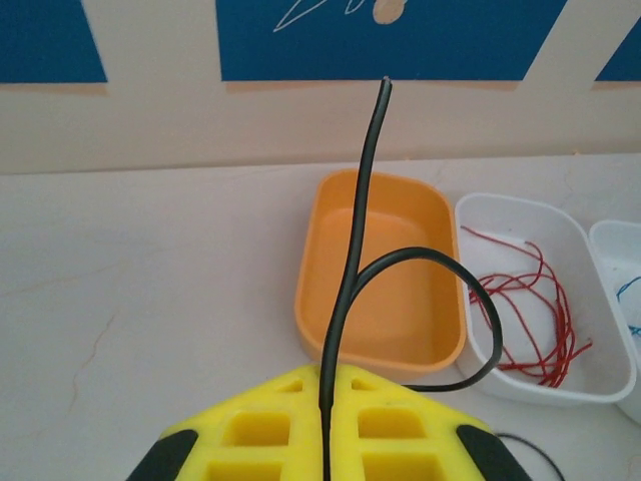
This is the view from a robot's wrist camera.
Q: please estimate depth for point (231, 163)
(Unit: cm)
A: 56.4 cm
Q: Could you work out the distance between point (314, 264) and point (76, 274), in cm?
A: 26.4 cm
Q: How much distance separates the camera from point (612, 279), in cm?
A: 51.1 cm
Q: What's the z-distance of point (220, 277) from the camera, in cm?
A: 44.8 cm
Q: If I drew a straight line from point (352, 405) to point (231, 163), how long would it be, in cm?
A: 52.9 cm
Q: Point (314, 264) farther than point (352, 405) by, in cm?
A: 39.3 cm
